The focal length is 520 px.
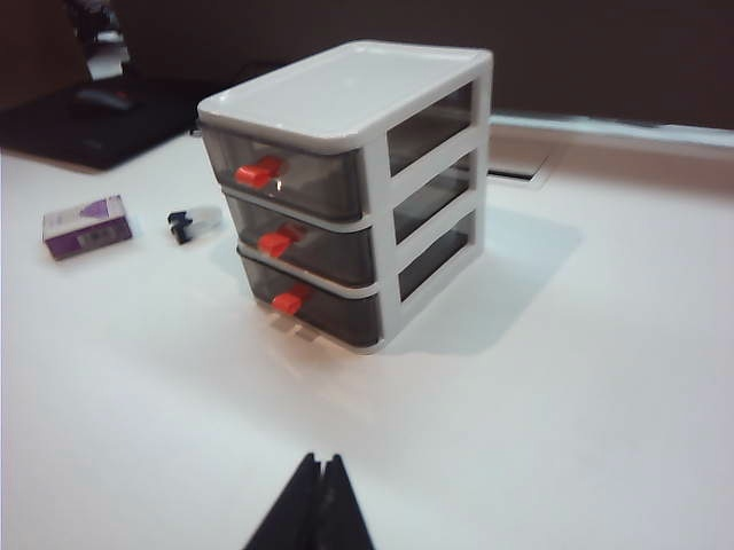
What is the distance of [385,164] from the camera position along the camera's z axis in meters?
0.296

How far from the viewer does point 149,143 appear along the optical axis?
2.394 ft

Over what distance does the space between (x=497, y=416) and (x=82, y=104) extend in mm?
795

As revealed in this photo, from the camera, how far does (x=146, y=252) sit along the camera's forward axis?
0.502 metres

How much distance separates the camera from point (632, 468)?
27.2 centimetres

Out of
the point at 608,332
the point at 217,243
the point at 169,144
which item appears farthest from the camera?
the point at 169,144

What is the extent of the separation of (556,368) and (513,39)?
41.5 cm

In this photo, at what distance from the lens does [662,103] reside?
0.546 meters

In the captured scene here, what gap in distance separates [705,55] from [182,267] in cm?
53.2

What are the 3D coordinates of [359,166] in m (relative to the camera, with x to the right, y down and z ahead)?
(-0.008, -0.058, 0.282)

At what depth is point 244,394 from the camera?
1.114ft

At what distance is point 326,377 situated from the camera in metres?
0.345

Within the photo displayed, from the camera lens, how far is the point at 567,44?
56.2cm

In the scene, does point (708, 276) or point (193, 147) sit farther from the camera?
point (193, 147)

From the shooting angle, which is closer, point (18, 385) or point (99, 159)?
point (18, 385)

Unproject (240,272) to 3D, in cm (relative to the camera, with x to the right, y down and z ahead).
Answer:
(-11.7, -0.1, 45.8)

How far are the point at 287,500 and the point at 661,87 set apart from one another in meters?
0.594

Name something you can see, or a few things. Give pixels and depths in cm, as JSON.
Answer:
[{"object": "purple-and-white box", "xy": [88, 225], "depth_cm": 50.2}, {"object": "small black clip", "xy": [182, 221], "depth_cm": 50.9}]
